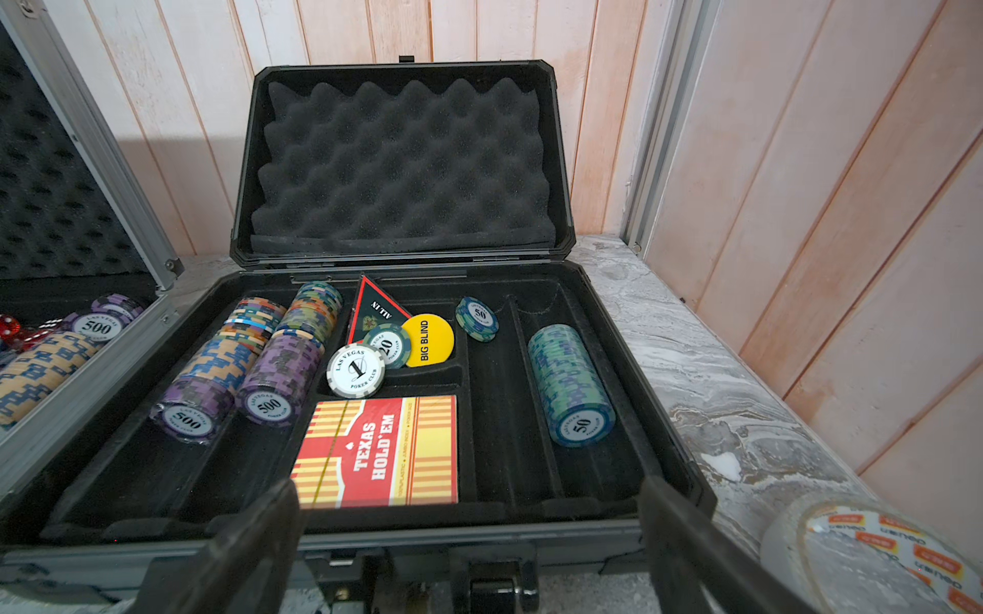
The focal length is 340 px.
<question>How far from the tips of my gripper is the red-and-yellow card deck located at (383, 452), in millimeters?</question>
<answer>123 mm</answer>
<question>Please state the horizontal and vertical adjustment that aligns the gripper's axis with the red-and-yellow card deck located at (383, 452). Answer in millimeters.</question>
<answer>53 mm left, then 75 mm down</answer>
